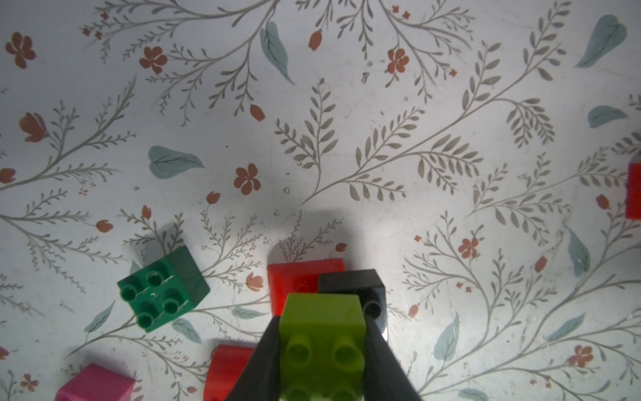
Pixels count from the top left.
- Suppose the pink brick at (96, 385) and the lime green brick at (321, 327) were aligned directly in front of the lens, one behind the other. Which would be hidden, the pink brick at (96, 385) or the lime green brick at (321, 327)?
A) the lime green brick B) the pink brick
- B
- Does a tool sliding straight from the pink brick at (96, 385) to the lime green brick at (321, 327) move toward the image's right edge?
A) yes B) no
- A
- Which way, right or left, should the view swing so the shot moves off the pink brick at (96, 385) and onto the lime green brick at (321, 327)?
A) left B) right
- B
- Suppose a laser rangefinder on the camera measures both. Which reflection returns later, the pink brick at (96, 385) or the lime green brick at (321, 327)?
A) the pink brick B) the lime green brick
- A
